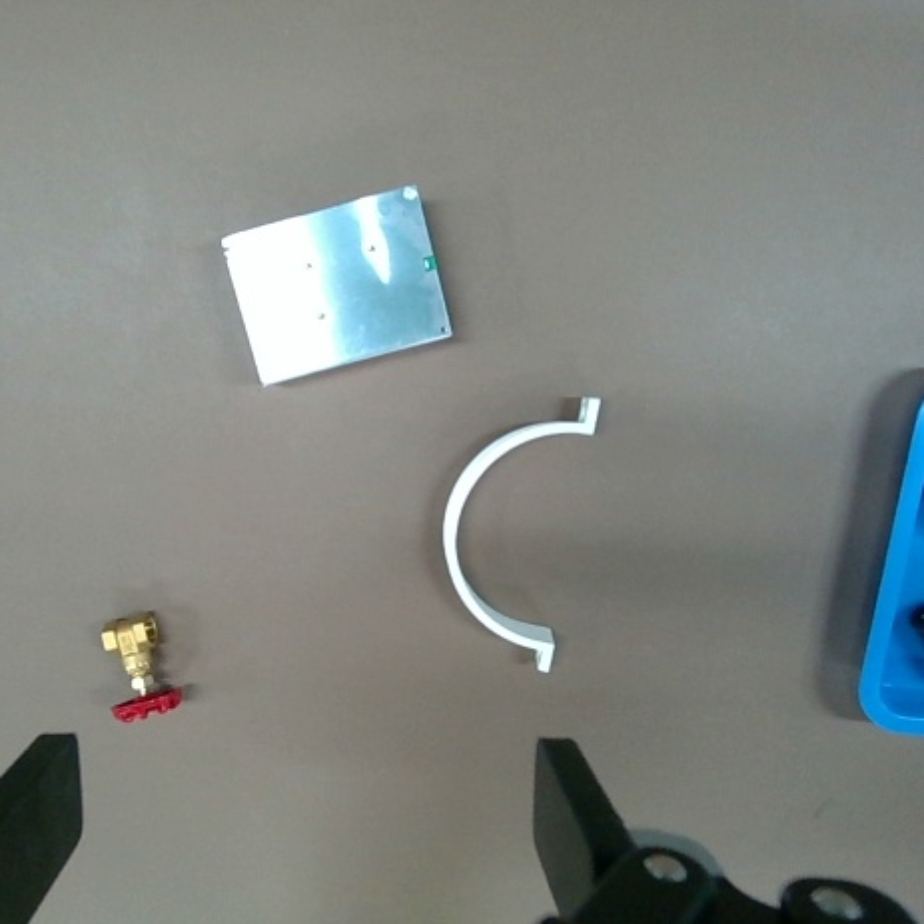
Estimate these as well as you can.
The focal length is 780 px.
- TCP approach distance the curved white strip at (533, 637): 388 millimeters
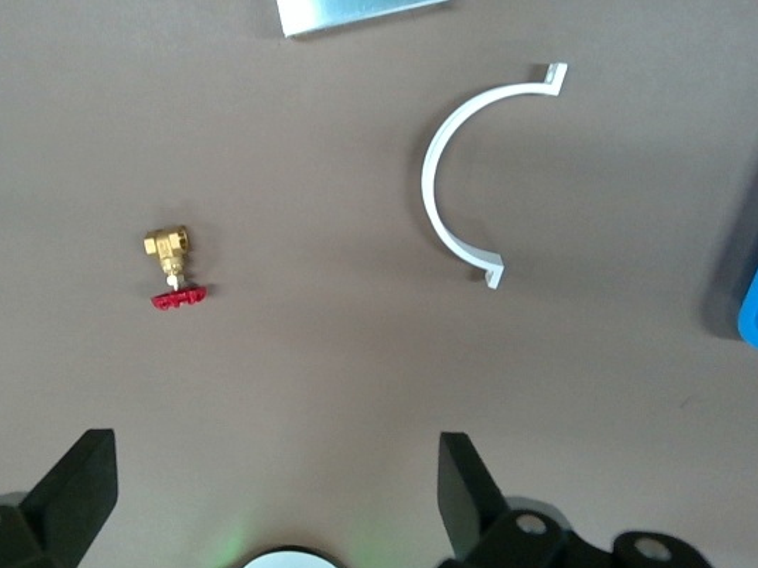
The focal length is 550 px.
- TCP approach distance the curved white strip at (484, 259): 338 millimeters
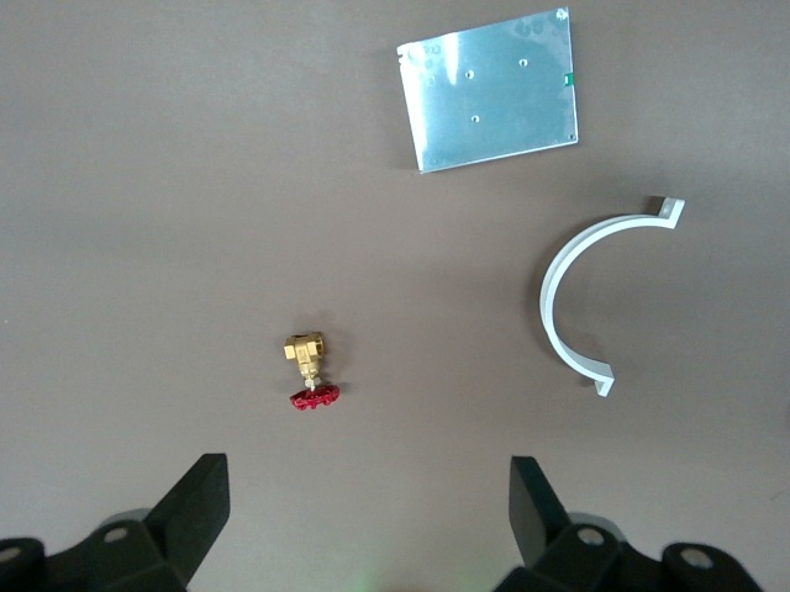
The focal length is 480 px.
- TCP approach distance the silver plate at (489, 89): 231 millimeters
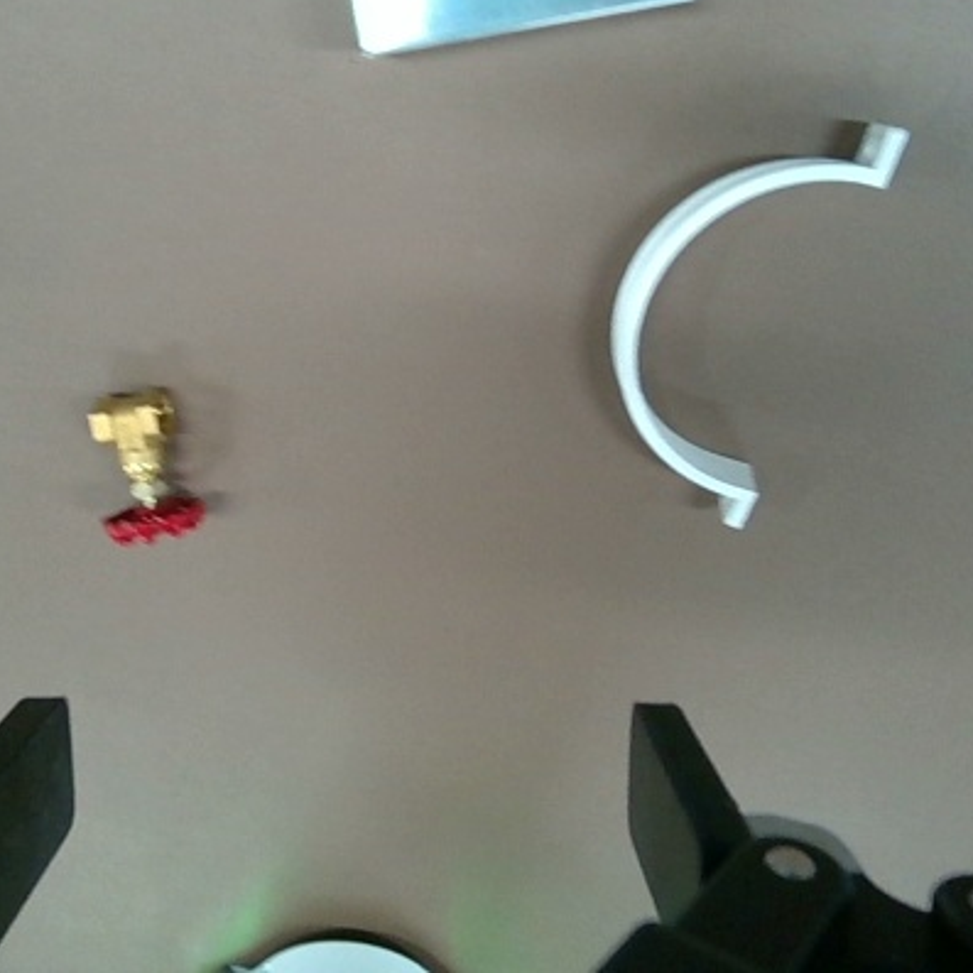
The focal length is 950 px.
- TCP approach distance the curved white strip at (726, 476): 304 millimeters
